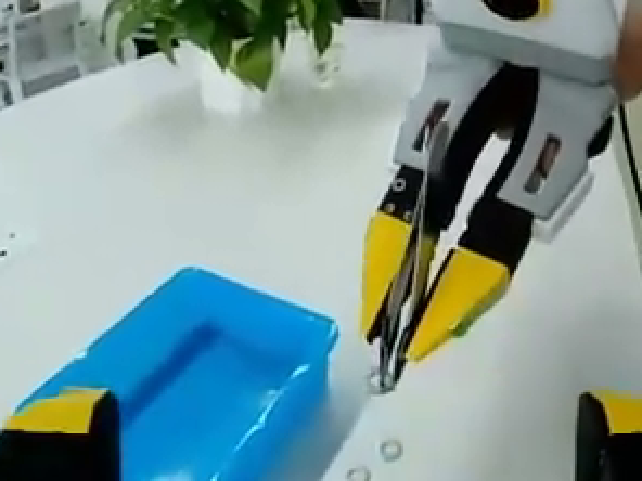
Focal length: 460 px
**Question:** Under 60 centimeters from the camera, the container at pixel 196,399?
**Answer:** Yes

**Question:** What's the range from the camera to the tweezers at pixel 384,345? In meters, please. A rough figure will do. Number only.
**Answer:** 0.18

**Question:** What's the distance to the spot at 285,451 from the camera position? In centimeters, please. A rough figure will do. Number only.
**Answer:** 25

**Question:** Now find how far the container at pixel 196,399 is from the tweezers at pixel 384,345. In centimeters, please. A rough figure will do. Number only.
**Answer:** 16

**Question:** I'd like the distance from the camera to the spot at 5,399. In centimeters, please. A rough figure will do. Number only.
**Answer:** 26

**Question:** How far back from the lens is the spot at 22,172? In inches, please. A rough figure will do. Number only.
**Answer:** 22

